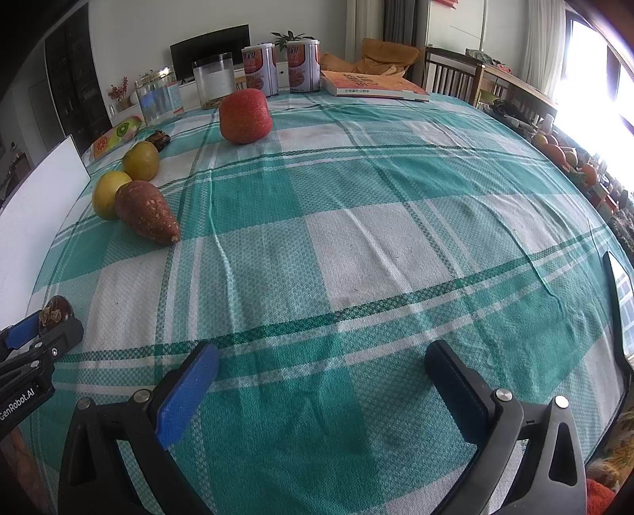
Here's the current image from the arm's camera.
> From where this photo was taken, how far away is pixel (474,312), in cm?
12.1 centimeters
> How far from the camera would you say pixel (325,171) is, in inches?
8.0 inches
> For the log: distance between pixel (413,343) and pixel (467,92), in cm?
215.4 centimeters
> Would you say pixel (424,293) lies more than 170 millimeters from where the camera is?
No
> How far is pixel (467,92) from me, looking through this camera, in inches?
49.5 inches
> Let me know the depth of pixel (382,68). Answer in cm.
128.5 centimeters
